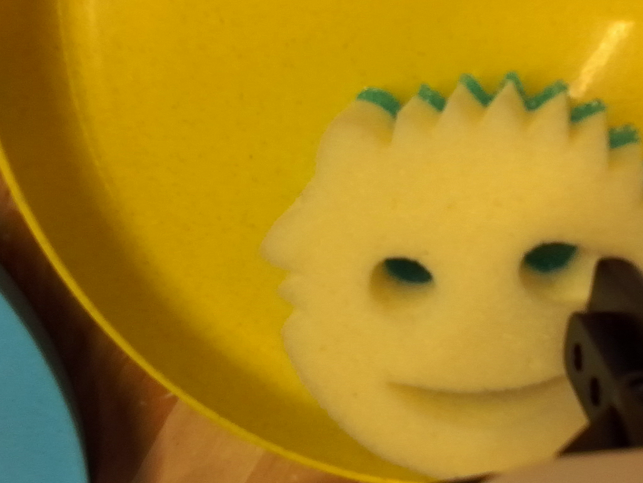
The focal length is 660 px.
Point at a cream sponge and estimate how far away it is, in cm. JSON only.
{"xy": [442, 238], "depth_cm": 15.1}
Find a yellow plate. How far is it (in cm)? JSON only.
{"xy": [167, 89], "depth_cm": 17.8}
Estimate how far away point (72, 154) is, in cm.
18.1
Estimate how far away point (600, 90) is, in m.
0.18
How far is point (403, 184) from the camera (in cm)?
14.7
